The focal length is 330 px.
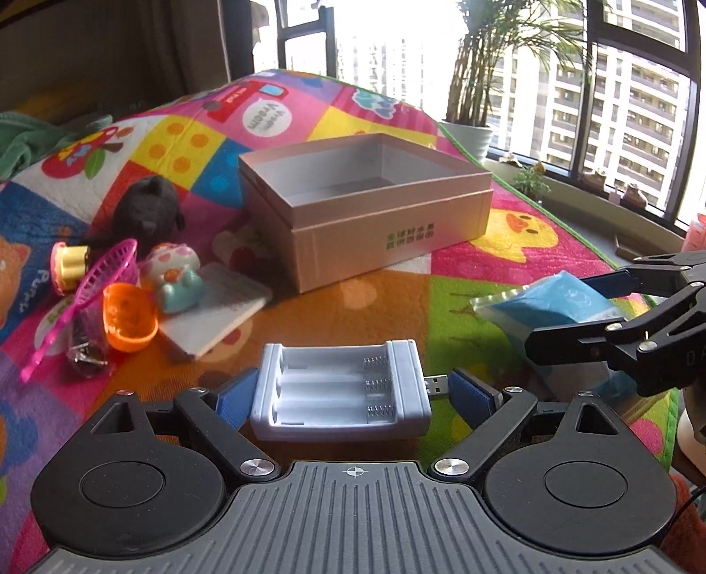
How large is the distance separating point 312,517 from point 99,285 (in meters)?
0.296

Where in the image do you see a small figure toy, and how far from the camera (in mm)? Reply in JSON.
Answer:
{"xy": [176, 277], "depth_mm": 206}

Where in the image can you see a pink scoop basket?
(105, 274)

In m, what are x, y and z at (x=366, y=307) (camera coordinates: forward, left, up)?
(0.234, -0.008, -0.011)

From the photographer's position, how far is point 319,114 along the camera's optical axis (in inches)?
19.28

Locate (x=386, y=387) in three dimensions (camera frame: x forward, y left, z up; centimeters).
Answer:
(13.6, -1.3, -4.0)

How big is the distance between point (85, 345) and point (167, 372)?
0.067 m

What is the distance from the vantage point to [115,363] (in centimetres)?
18.6

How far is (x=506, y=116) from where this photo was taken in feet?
5.587

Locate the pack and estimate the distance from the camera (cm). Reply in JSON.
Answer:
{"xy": [556, 300], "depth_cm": 15.6}

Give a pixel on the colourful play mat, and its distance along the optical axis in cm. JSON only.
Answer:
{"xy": [388, 309], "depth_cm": 23.2}

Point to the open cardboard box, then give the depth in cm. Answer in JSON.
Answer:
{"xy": [388, 238], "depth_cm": 25.5}

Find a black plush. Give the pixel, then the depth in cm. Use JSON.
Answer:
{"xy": [146, 212], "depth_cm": 27.3}

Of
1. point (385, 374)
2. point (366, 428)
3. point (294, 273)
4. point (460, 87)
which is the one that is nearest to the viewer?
point (366, 428)

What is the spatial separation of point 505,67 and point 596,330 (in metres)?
2.097

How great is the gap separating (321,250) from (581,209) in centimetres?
188.7

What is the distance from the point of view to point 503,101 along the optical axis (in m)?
1.650

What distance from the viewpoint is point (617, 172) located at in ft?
4.544

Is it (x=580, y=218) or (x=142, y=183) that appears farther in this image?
(x=580, y=218)

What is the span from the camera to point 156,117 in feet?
1.186

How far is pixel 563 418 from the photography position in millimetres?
71

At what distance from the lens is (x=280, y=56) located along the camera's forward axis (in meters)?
2.591

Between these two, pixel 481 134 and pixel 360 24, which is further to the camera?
pixel 360 24
